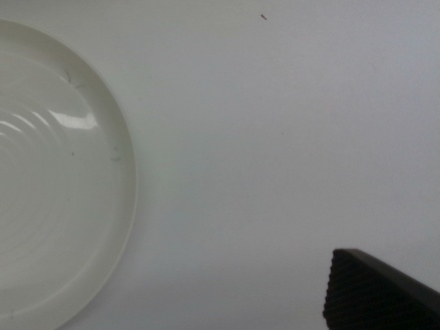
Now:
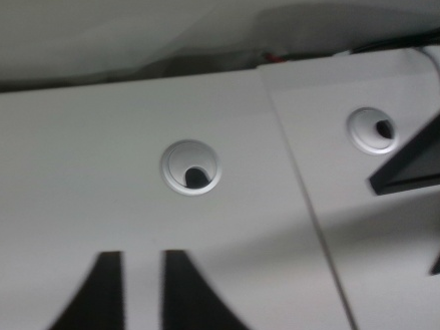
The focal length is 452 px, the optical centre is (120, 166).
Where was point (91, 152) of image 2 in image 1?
out of view
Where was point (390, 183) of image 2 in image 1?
out of view
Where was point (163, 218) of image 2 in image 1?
out of view
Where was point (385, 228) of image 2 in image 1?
out of view
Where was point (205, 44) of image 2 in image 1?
out of view
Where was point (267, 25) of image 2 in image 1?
out of view
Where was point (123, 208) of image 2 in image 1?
out of view
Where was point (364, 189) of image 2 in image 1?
out of view
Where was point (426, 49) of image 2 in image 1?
out of view
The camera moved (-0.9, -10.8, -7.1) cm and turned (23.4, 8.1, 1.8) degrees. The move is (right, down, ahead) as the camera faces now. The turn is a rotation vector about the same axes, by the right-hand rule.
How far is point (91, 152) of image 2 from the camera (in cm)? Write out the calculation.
Same point in image 1: out of view, so can't triangulate
Depth by eye ≈ 42.6 cm
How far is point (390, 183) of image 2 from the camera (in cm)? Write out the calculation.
Same point in image 1: out of view, so can't triangulate
Depth by eye ≈ 31.4 cm
